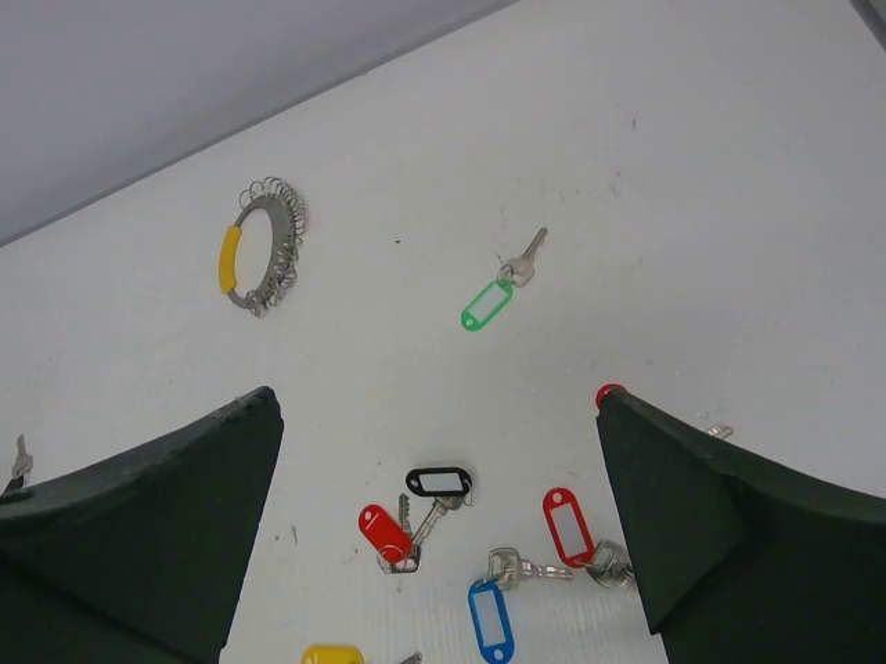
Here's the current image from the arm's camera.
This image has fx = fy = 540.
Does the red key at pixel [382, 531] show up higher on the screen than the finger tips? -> No.
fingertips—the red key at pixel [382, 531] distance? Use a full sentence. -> The gap between the jaw tips and the red key at pixel [382, 531] is about 26.2 centimeters.
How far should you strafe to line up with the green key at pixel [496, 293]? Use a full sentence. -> The TCP must translate sideways to align with the green key at pixel [496, 293], by 4.0 centimeters to the right.
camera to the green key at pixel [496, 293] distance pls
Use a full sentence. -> The green key at pixel [496, 293] is at a depth of 41.7 centimeters.
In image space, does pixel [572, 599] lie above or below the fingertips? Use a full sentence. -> In the frame, pixel [572, 599] is below the fingertips.
